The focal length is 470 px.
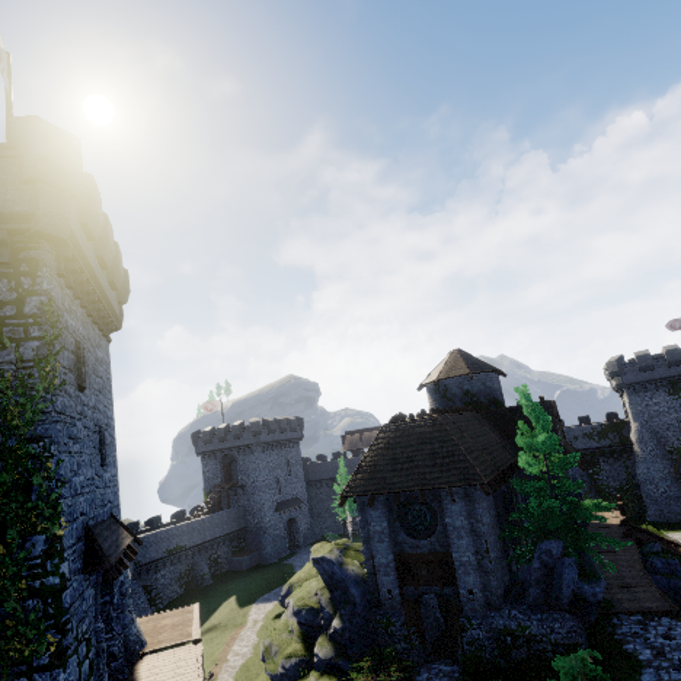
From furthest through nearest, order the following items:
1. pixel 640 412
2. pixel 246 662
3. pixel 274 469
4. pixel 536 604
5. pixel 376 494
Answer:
1. pixel 274 469
2. pixel 640 412
3. pixel 246 662
4. pixel 376 494
5. pixel 536 604

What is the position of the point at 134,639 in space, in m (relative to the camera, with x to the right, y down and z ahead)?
(-8.21, 11.97, 18.00)

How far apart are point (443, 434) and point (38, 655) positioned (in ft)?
55.6

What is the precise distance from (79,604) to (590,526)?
32576 mm

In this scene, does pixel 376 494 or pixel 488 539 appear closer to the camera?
pixel 488 539

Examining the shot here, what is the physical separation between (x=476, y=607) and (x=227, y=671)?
1774cm

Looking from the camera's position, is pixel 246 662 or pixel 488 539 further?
pixel 246 662

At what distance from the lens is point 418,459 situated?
2200 cm

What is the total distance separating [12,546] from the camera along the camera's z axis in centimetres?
1095

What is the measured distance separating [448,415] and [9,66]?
75.3ft

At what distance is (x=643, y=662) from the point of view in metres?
15.4

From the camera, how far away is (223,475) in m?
60.7

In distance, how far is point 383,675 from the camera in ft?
58.9

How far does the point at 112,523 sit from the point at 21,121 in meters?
13.7

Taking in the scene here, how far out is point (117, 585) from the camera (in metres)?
17.7

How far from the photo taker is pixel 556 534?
20.7 m

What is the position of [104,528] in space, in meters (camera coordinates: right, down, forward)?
(-8.15, 6.54, 15.69)

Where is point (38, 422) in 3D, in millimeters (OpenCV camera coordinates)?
(-7842, 2174, 11911)

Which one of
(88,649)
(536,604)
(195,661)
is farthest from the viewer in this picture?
(536,604)

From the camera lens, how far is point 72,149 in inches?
538

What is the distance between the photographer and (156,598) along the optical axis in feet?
146

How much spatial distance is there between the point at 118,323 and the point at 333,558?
51.7ft
